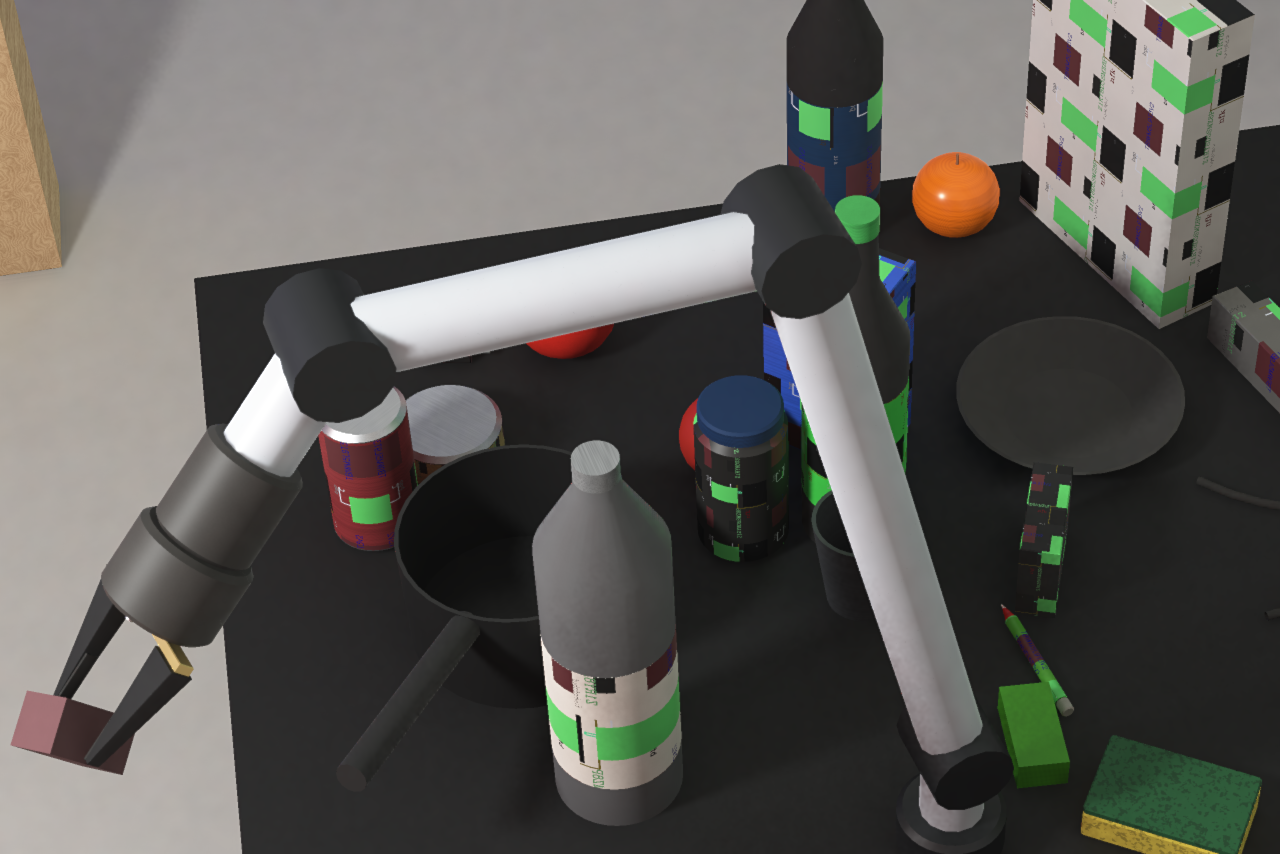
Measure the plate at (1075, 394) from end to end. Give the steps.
True size ≈ 17.2 cm
Endpoints: (958, 376), (1183, 412)
Size in the image = √((1183 − 958)² + (412 − 376)²) = 228 px
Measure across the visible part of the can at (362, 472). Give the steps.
True size ≈ 6.4 cm
Endpoints: (326, 479), (414, 464)
Size in the image = √((414 − 326)² + (479 − 464)²) = 89 px
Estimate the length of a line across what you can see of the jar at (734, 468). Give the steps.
True size ≈ 6.6 cm
Endpoints: (695, 469), (787, 467)
Size in the image = √((787 − 695)² + (469 − 467)²) = 92 px
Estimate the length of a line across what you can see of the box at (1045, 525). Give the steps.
True size ≈ 10.9 cm
Endpoints: (1032, 614), (1054, 465)
Size in the image = √((1054 − 1032)² + (614 − 465)²) = 151 px
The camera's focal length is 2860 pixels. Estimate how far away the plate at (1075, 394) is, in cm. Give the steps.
Distance = focal length × true size ÷ size in the image = 2860 × 17.2 ÷ 228 = 215.8 cm
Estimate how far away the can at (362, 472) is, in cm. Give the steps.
Distance = focal length × true size ÷ size in the image = 2860 × 6.4 ÷ 89 = 205.7 cm
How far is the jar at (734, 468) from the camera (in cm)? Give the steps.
Distance = focal length × true size ÷ size in the image = 2860 × 6.6 ÷ 92 = 205.2 cm
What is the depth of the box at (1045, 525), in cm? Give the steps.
Distance = focal length × true size ÷ size in the image = 2860 × 10.9 ÷ 151 = 206.5 cm
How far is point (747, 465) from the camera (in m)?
2.020
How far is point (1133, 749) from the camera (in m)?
1.923
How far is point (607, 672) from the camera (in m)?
1.820
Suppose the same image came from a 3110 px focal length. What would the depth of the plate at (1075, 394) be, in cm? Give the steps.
Distance = focal length × true size ÷ size in the image = 3110 × 17.2 ÷ 228 = 234.6 cm
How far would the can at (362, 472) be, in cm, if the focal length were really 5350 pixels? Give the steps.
Distance = focal length × true size ÷ size in the image = 5350 × 6.4 ÷ 89 = 384.7 cm
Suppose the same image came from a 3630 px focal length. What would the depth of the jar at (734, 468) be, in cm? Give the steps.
Distance = focal length × true size ÷ size in the image = 3630 × 6.6 ÷ 92 = 260.4 cm
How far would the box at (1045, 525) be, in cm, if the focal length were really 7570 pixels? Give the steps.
Distance = focal length × true size ÷ size in the image = 7570 × 10.9 ÷ 151 = 546.4 cm
